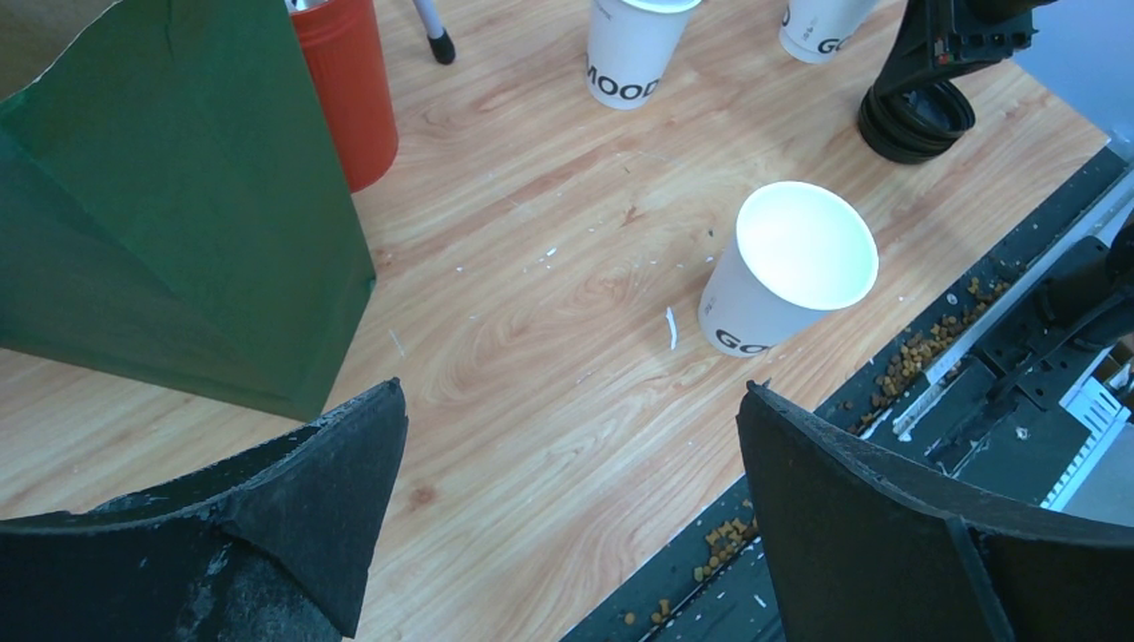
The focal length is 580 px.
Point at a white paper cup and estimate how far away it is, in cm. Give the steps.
Location: (797, 266)
Edges: (745, 204), (808, 324)
Apparent span = sqrt((808 - 745)^2 + (324 - 204)^2) = 136 px
Physical span ≈ 8.2 cm
Distance from the camera = focal length * physical span / apparent span = 580 * 8.2 / 136 = 35.0 cm
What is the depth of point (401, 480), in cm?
35.7
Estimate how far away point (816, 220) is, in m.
0.356
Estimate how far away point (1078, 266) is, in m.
0.465
